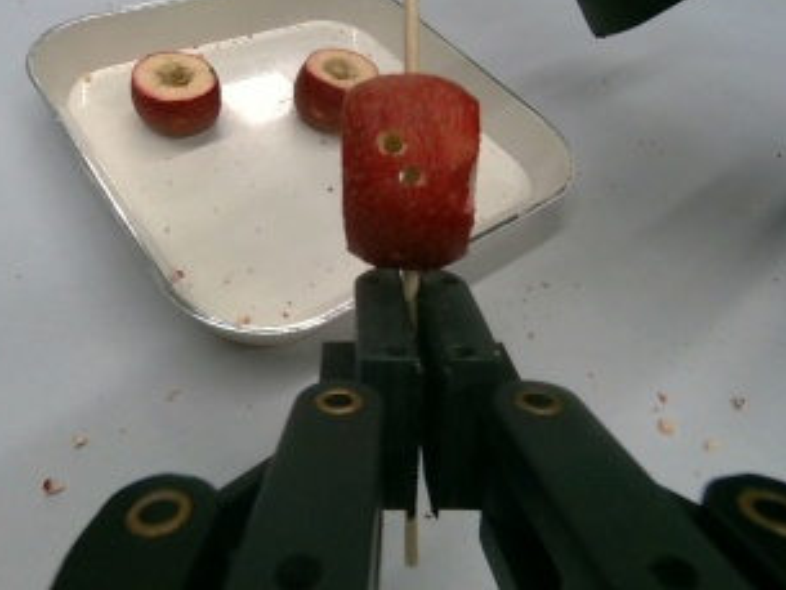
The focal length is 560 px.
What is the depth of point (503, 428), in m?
0.063
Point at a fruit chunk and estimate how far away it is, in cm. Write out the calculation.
Pixel: (411, 145)
Endpoints: (411, 76), (411, 269)
Span in the image = 269 - 76 = 193 px
True span ≈ 2.7 cm
Distance = focal length · true span / span in the image = 560 · 2.7 / 193 = 7.8 cm
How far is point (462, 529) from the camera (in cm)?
13.1
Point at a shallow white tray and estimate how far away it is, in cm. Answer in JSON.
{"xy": [225, 197], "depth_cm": 18.0}
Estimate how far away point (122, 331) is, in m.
0.149
